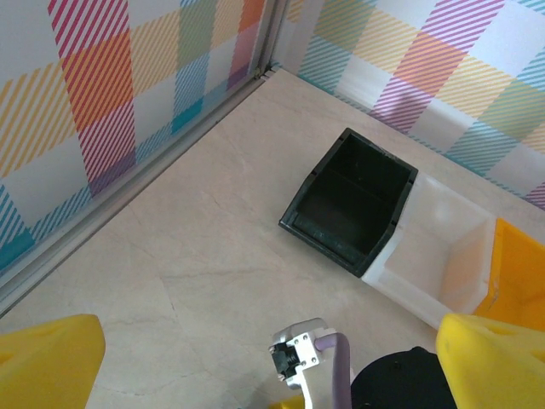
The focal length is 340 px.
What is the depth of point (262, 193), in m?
0.477
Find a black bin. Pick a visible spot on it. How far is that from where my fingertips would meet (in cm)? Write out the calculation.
Where the fingertips would meet: pixel (270, 332), depth: about 9.3 cm
Black bin: pixel (351, 200), depth: about 51.1 cm
Forward = object depth - fingertip depth = 51.1 - 9.3 = 41.8 cm
Right of the fingertips: about 12.7 cm
Down from the fingertips: about -4.3 cm
Total distance = sqrt(forward^2 + right^2 + down^2) = sqrt(41.8^2 + 12.7^2 + (-4.3)^2) = 43.9 cm
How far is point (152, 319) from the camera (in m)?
0.339
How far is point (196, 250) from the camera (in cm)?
39.7
